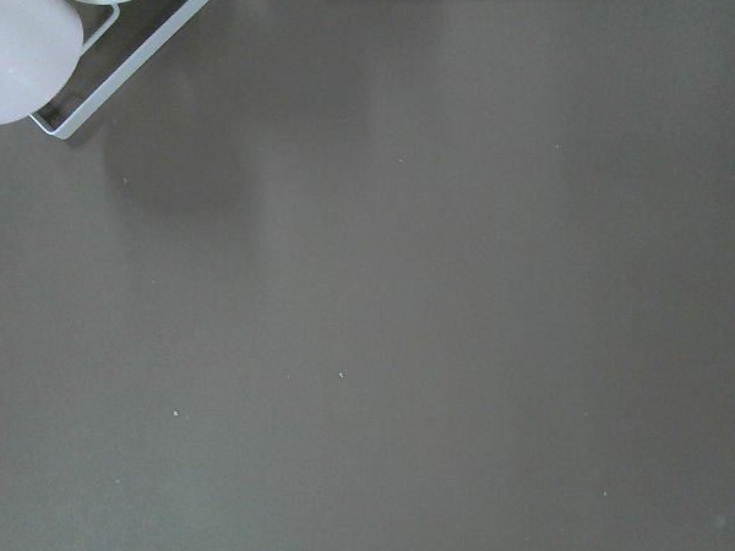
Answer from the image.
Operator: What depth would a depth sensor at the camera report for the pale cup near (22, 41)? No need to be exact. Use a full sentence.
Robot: The camera sees the pale cup near (22, 41) at a depth of 26 cm.
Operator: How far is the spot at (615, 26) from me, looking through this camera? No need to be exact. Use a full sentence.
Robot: The spot at (615, 26) has a depth from the camera of 36 cm.
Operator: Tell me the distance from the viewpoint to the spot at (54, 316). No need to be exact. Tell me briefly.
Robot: The spot at (54, 316) is at a depth of 38 cm.
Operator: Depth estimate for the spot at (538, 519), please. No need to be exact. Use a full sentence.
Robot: In camera coordinates, the spot at (538, 519) has a depth of 37 cm.
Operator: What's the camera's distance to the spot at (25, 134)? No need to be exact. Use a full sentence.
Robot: Relative to the camera, the spot at (25, 134) sits at a depth of 37 cm.
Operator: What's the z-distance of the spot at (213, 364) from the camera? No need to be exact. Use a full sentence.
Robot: Judging by eye, the spot at (213, 364) is 37 cm from the camera.
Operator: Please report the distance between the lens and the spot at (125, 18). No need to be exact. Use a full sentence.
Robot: Along the camera's viewing axis, the spot at (125, 18) is 37 cm out.
